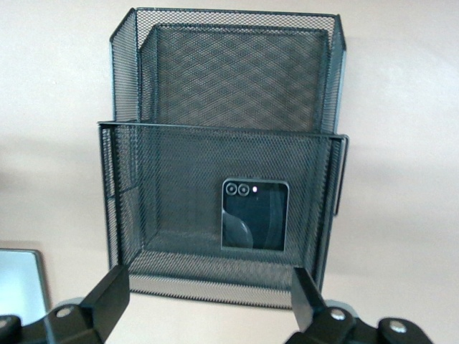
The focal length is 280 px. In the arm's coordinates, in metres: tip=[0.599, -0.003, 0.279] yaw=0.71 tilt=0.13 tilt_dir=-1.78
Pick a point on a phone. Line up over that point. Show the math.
Phone: pixel (254, 203)
Going straight down, the gripper lands at: (233, 202)
Offset right in the image ≈ 0.023 m
Offset up in the image ≈ -0.001 m
Image right, in the arm's axes = (cos(yaw), sin(yaw)) = (cos(0.71), sin(0.71)) = (0.758, 0.652)
Image up, in the arm's axes = (-sin(yaw), cos(yaw)) = (-0.652, 0.758)
Move = offset right × image right + offset up × image up = 0.023 × (0.758, 0.652) + (-0.001) × (-0.652, 0.758) = (0.018, 0.014) m
Goal = tip + move = (0.599, -0.003) + (0.018, 0.014) = (0.617, 0.011) m
Distance to move = √(0.018² + 0.014²) = 0.023 m
Lined up before moving (within 0.02 m)? 0.023 ≥ 0.02, so no
